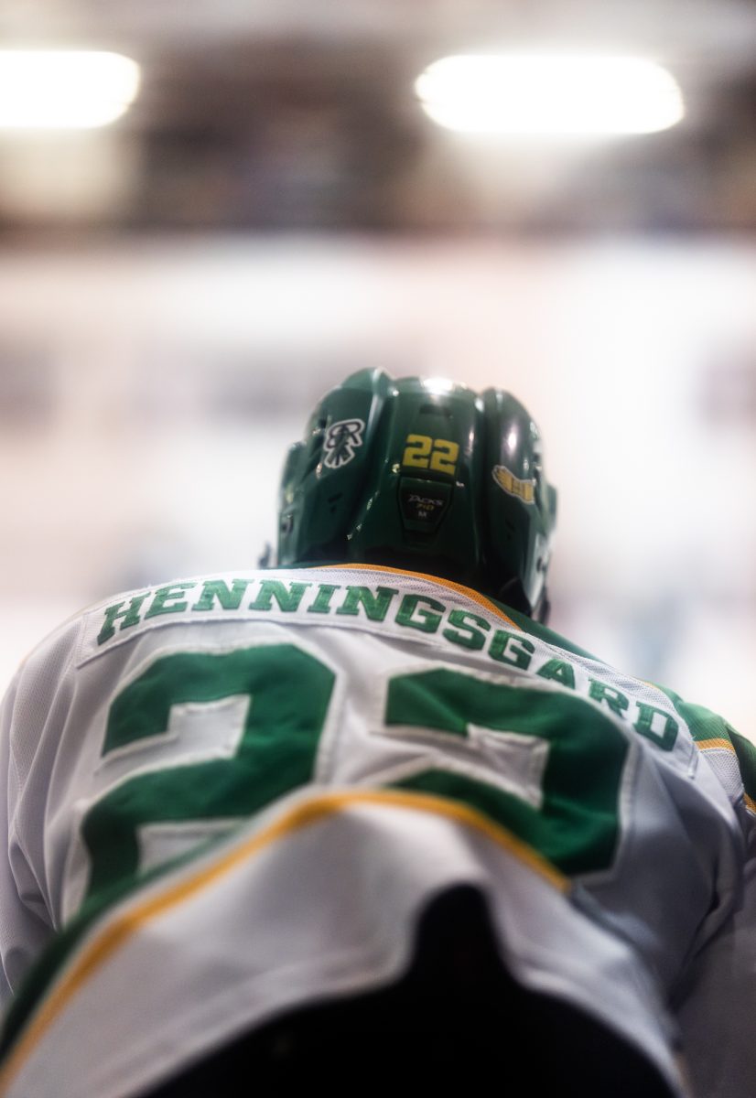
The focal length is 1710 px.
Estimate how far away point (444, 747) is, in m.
1.042
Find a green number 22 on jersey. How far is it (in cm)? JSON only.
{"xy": [408, 715], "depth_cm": 105.3}
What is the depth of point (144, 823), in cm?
99.5
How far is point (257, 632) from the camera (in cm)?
112.4
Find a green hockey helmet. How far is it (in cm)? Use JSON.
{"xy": [423, 487], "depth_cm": 135.1}
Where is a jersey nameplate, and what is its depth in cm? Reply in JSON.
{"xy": [382, 620], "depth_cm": 115.4}
